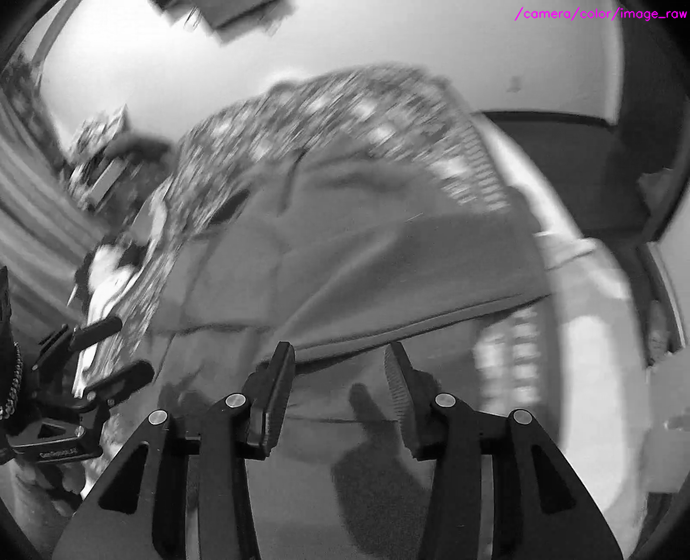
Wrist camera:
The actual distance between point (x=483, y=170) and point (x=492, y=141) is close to 12 cm.
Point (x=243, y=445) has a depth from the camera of 6 cm.
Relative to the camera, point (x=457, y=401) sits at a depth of 7 cm.
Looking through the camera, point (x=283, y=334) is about 24 cm away.
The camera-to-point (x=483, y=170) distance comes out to 32 cm.
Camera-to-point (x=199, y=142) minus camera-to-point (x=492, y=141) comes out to 18 cm.
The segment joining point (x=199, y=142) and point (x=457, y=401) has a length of 74 cm.
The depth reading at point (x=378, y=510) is 13 cm.
